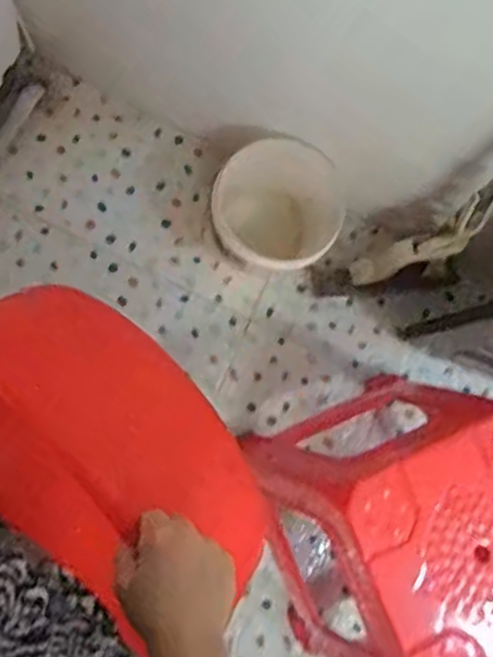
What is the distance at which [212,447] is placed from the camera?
77.0cm

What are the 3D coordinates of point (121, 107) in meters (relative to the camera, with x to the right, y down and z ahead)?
(-0.260, -0.458, 1.384)

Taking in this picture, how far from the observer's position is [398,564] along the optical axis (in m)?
0.86

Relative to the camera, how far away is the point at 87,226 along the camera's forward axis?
1.33 meters

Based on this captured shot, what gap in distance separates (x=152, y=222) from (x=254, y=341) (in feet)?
1.01

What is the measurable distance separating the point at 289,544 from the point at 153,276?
0.54m

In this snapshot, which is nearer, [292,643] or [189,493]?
[189,493]

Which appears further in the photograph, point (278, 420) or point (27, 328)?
point (278, 420)

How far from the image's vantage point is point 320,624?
1316 mm

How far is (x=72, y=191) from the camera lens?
1333 millimetres

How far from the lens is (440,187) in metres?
1.18

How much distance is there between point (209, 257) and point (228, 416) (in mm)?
304

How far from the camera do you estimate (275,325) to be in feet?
4.55

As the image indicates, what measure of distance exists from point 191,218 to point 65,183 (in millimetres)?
258

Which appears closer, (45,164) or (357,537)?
(357,537)

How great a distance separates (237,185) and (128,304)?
31.4 centimetres

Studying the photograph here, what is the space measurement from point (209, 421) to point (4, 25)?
78.1 cm

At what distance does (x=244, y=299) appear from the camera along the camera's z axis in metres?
1.38

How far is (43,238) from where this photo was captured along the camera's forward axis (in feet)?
4.33

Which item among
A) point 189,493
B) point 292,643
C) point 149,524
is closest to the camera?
point 149,524

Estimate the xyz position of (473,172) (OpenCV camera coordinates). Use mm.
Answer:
(356, -246, 1077)

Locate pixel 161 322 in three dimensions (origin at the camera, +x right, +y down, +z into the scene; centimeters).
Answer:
(-16.5, -1.5, 134.4)

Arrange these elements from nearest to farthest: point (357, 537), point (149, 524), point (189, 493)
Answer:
1. point (149, 524)
2. point (189, 493)
3. point (357, 537)
